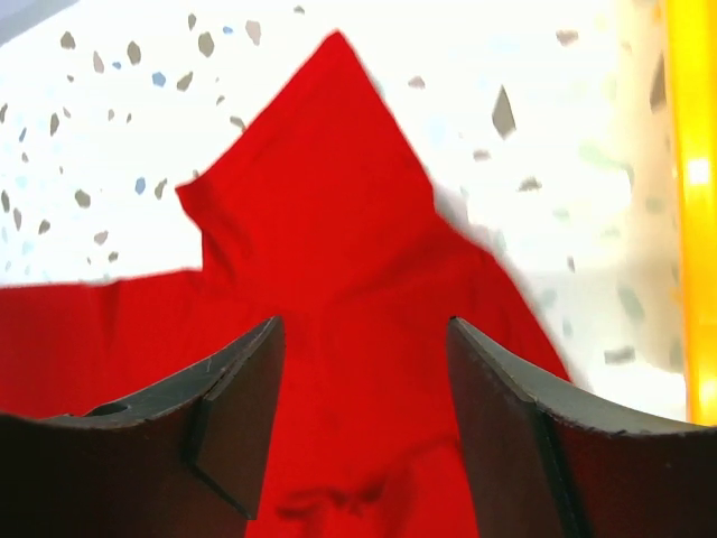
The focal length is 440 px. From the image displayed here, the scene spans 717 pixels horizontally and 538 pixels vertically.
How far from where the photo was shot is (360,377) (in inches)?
11.13

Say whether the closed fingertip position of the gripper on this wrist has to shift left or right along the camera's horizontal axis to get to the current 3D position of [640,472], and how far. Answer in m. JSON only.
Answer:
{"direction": "right", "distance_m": 0.032}

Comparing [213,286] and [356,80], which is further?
[213,286]

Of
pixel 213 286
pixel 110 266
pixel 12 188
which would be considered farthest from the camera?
pixel 12 188

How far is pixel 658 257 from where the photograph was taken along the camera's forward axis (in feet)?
0.70

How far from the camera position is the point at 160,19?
0.32m

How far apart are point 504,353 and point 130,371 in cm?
35.9

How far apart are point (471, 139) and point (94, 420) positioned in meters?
0.22

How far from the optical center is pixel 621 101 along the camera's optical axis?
212 mm

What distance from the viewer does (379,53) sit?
25.6 centimetres

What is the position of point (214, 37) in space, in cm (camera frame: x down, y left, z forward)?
(-16.3, 10.5, 29.9)

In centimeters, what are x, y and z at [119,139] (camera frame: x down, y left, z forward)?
(-10.8, 19.7, 34.7)

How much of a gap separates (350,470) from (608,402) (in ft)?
0.80

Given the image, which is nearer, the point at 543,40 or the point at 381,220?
the point at 543,40

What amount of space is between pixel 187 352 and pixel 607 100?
323mm

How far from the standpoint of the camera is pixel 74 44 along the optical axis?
0.35 m

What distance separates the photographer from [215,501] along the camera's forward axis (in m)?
0.08

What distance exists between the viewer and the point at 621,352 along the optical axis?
22.5cm

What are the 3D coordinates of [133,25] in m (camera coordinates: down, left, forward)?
(-0.188, 0.175, 0.327)

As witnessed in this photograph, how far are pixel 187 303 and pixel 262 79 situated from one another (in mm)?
172

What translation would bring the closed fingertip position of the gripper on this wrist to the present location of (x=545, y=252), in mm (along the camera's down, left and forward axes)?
(-30, -96, 85)

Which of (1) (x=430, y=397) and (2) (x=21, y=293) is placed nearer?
(1) (x=430, y=397)

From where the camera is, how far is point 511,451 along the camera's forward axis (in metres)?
0.08

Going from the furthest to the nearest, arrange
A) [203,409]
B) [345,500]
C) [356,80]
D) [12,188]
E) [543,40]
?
[12,188] → [345,500] → [356,80] → [543,40] → [203,409]

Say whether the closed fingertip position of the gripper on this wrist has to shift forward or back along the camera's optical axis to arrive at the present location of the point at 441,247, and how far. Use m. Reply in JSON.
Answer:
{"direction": "forward", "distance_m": 0.104}

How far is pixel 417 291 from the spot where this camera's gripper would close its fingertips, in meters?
0.12

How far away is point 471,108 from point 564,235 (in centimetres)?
8.5
